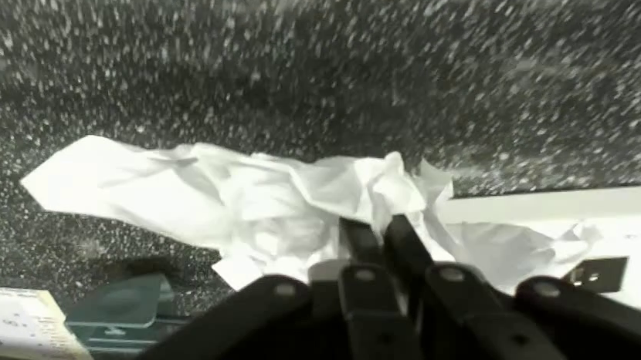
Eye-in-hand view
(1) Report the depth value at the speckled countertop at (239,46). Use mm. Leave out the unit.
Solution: 231
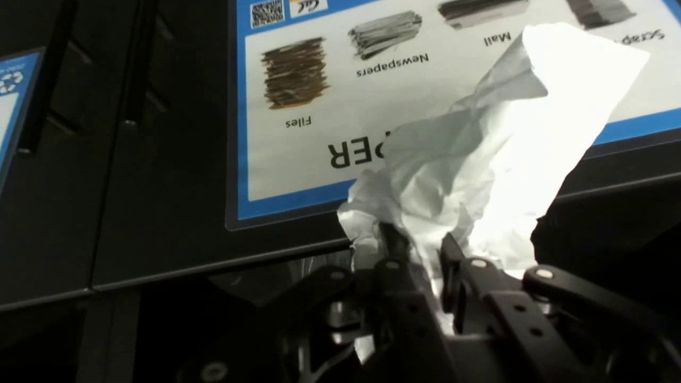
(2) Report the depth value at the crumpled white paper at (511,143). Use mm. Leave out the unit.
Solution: 143
